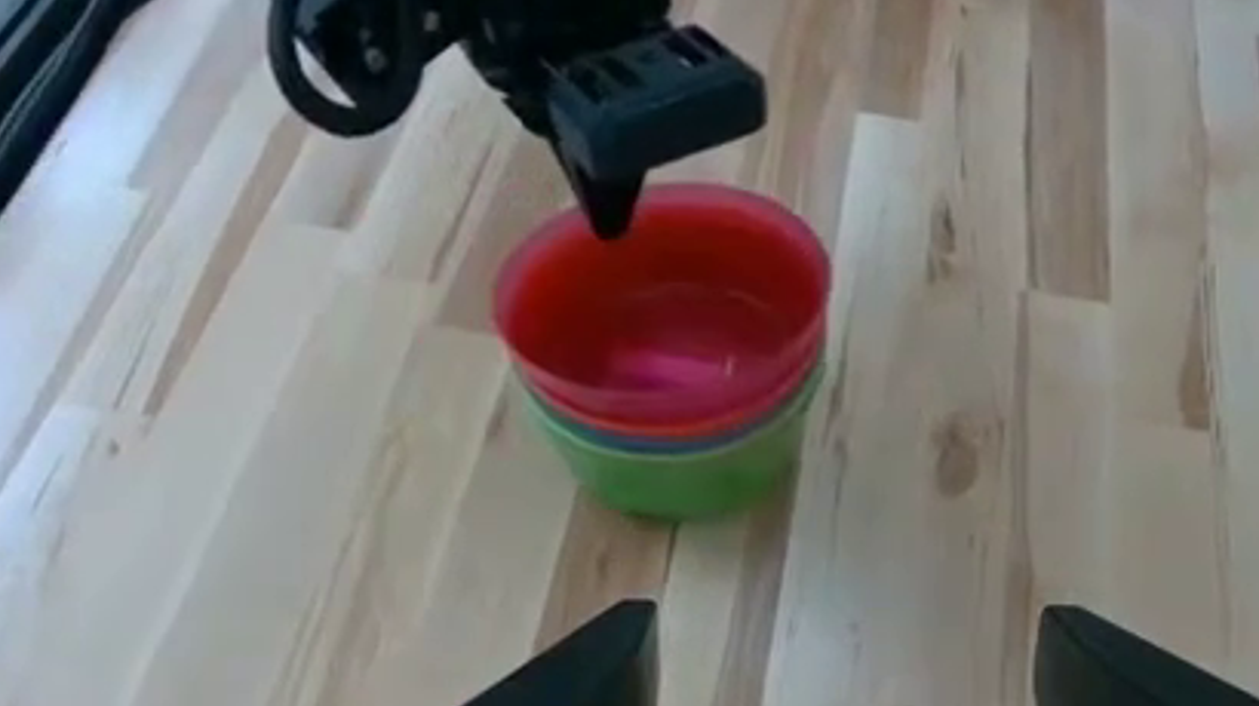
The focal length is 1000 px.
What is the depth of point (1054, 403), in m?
0.442
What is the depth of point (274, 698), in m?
0.358
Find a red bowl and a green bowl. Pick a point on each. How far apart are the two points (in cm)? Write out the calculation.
Red bowl: pixel (661, 320), depth ~ 39.6 cm
Green bowl: pixel (661, 486), depth ~ 37.6 cm
Offset across the image ~ 6.6 cm
Depth offset = 39.6 - 37.6 = 2.0 cm
Total distance = sqrt(offset across the image**2 + depth offset**2) = sqrt(6.6**2 + 2.0**2) = 6.9 cm
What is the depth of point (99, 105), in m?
0.490
